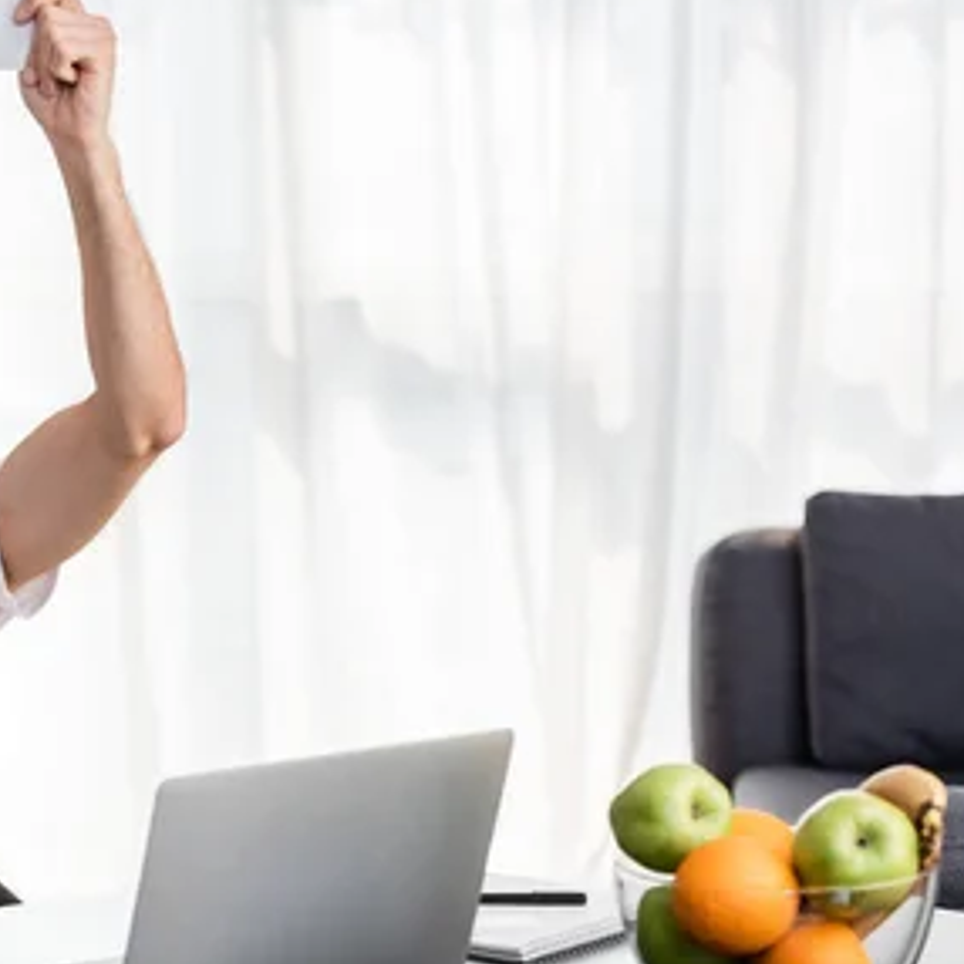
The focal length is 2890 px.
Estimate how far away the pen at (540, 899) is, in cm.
214.6
